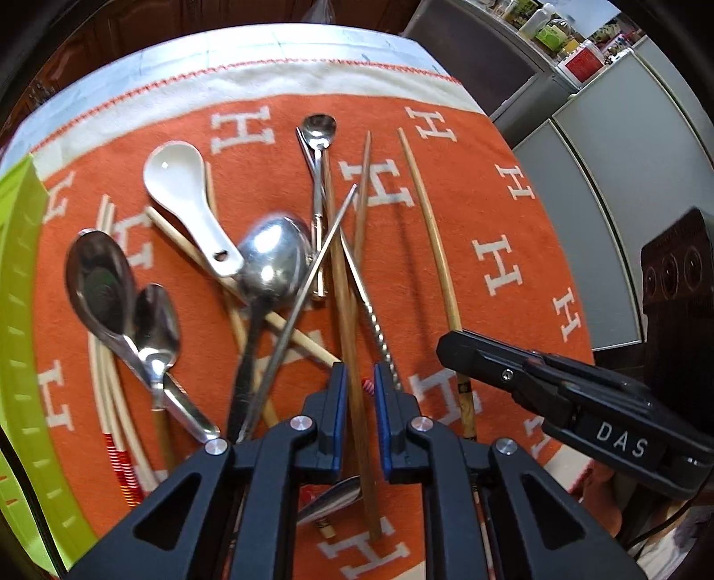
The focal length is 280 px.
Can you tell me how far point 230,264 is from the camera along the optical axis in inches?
4.35

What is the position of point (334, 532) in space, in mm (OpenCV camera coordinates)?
(-12, 132, 117)

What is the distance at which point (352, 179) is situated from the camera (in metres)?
0.174

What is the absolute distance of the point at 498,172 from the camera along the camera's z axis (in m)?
0.232

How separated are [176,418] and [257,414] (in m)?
0.043

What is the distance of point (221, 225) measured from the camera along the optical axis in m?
0.141

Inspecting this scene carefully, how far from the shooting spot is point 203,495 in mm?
47

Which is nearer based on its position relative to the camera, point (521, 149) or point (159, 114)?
point (159, 114)

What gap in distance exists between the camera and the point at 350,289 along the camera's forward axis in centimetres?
15.0

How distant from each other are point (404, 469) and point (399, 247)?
13.5cm

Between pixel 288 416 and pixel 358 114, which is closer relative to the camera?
pixel 288 416

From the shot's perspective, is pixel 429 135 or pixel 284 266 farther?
pixel 429 135

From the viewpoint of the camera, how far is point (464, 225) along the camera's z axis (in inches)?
7.69

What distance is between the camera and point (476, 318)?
0.587ft

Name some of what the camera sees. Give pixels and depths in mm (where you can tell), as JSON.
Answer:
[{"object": "lime green tray", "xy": [17, 312]}, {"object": "orange cloth", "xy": [446, 147], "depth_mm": 215}, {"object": "thin long-handled spoon", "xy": [318, 127], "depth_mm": 169}, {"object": "brown chopstick", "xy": [347, 321], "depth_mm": 142}, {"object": "metal chopstick", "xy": [312, 277], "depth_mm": 142}, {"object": "large metal spoon", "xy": [272, 263], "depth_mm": 137}]

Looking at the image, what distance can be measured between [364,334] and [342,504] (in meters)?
0.097

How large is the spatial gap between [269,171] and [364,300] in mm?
104

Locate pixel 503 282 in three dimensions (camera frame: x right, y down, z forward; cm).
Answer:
(11.7, -1.7, 19.5)
